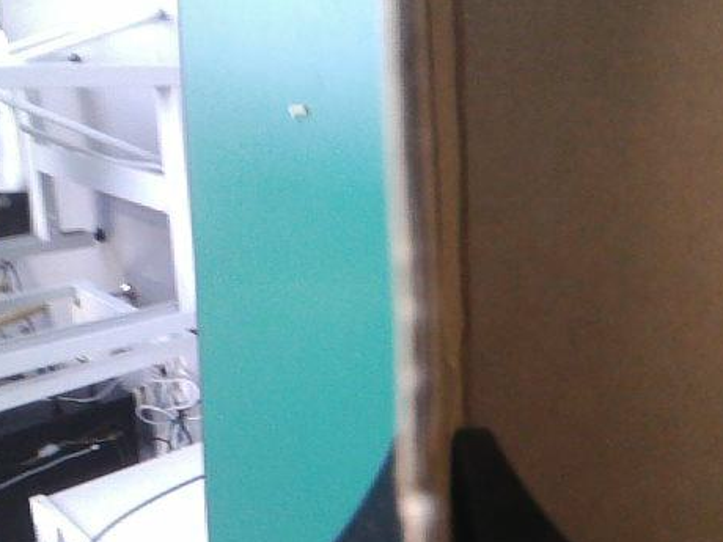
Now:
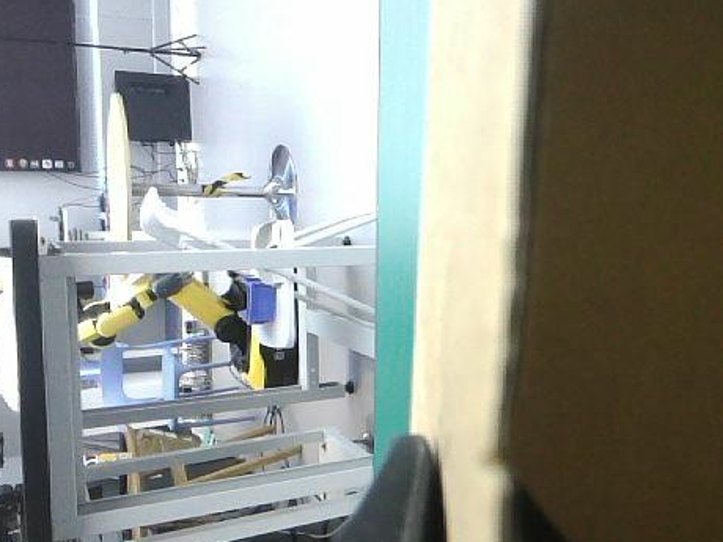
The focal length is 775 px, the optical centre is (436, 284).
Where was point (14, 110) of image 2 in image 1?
out of view
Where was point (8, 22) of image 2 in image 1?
out of view
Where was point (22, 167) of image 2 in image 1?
out of view
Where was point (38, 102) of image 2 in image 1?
out of view
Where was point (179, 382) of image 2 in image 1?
out of view
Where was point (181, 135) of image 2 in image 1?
out of view
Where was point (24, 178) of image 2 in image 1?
out of view
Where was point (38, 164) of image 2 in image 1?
out of view
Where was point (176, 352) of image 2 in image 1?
out of view
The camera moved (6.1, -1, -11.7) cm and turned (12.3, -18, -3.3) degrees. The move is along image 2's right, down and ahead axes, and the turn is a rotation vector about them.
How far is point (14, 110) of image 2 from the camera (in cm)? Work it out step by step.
In image 1: out of view, so can't triangulate
Depth by eye ≈ 397.7 cm
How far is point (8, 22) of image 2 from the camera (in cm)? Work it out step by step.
In image 1: out of view, so can't triangulate
Depth by eye ≈ 393.9 cm
